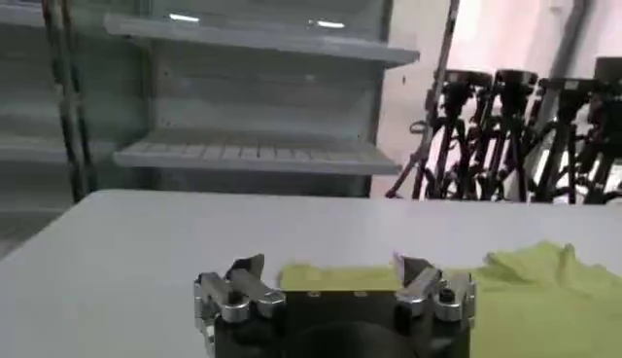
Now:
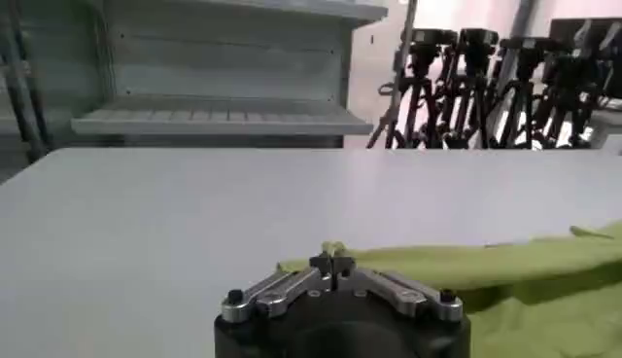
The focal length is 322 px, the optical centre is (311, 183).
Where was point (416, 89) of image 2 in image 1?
[448, 131]
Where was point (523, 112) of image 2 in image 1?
[565, 153]
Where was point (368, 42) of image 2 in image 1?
[400, 82]
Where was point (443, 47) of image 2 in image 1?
[477, 89]
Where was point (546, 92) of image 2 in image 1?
[591, 135]
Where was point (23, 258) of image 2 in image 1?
[48, 317]
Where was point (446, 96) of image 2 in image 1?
[479, 138]
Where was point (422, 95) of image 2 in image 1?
[454, 136]
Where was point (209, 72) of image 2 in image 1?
[243, 107]
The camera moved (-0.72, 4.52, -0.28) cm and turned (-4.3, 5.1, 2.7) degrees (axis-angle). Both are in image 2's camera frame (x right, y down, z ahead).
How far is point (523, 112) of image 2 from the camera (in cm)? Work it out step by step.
Match in image 1: (565, 153)
Lens distortion: small
With the camera's turn undone = (565, 153) rotated by (4.3, -5.1, -2.7) degrees = (522, 120)
Parallax in y = 120 - 112 = 8 px, too small to triangulate
Depth ≈ 149.1 cm
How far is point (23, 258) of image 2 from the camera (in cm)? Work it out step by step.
Match in image 1: (48, 317)
Lens distortion: small
With the camera's turn undone = (48, 317) rotated by (4.3, -5.1, -2.7) degrees = (12, 312)
Parallax in y = 312 - 258 = 54 px
Pixels from centre = 312 - 183 = 129 px
Depth = (focal length × move down - pixels from centre × move ahead) / parallax = (322 × 4.52 - 129 × (-0.28)) / 54 = (1455.44 - (-36.12)) / 54 = 1491.56 / 54 = 27.6 cm
